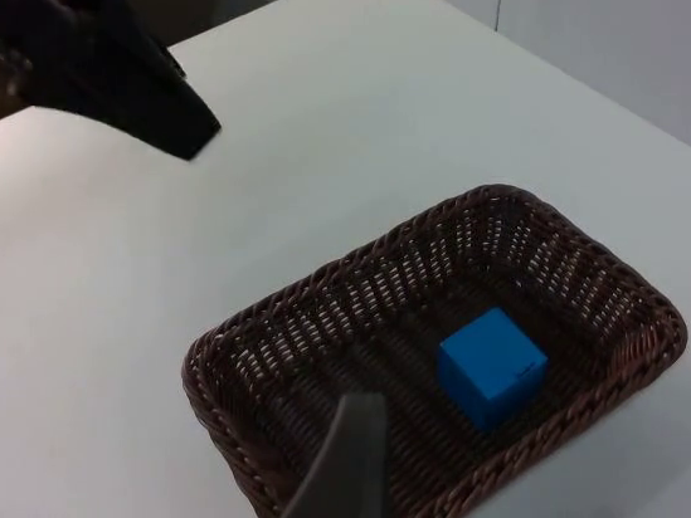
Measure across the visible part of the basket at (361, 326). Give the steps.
Actual size: about 29.8 cm
Endpoints: (238, 482), (612, 254)
Apparent size = sqrt((612 - 238)^2 + (482 - 254)^2) = 438 px
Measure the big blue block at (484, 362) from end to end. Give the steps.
Actual size: about 6.8 cm
Endpoints: (457, 332), (524, 405)
Apparent size = sqrt((524 - 457)^2 + (405 - 332)^2) = 99 px
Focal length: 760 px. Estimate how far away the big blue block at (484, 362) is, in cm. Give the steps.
Depth = focal length * actual size / apparent size = 760 * 6.8 / 99 = 52.2 cm
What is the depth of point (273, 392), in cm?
54.6
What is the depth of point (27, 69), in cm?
26.5
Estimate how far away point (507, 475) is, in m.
0.44
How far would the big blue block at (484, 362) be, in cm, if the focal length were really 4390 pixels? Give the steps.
Depth = focal length * actual size / apparent size = 4390 * 6.8 / 99 = 301.5 cm
